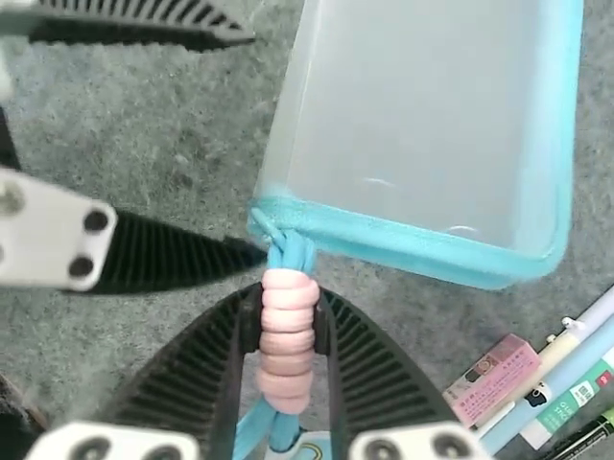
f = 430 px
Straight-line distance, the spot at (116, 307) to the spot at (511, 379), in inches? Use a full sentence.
A string stretched from the spot at (116, 307) to the spot at (511, 379) would measure 8 inches.
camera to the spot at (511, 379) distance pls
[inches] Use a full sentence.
Measured from the camera, the spot at (511, 379) is 9 inches away.
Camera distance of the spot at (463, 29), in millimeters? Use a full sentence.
From the lens, the spot at (463, 29) is about 225 millimeters away.
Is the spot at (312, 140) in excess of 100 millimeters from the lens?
yes
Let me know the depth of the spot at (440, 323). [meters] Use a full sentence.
In camera coordinates, the spot at (440, 323) has a depth of 0.24 meters.
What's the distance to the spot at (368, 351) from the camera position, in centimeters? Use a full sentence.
The camera sees the spot at (368, 351) at a depth of 10 centimeters.
